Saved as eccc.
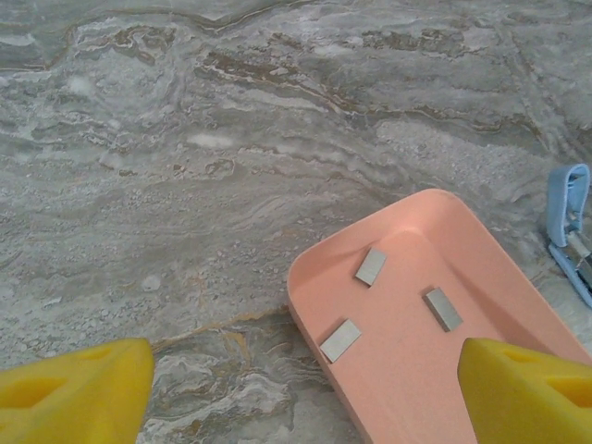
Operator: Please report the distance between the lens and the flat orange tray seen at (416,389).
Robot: 21.7 cm
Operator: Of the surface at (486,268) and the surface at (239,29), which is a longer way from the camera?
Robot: the surface at (239,29)
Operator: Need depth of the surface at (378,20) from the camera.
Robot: 37.8 cm
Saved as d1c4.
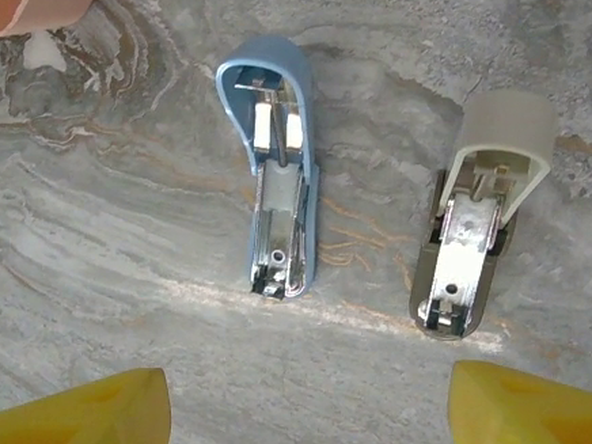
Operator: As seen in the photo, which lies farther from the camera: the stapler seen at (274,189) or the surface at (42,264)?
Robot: the surface at (42,264)
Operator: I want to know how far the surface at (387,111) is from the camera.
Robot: 19.2 cm
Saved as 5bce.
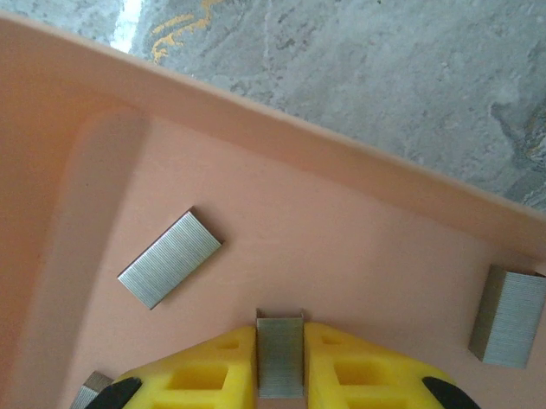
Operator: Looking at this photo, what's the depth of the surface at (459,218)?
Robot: 8.8 cm
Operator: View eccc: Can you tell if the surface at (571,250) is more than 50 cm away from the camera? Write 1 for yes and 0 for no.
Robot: 0
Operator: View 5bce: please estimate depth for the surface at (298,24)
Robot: 8.3 cm
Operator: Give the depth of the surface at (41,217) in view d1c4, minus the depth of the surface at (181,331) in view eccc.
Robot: 3.9 cm
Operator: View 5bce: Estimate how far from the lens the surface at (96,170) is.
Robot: 8.8 cm
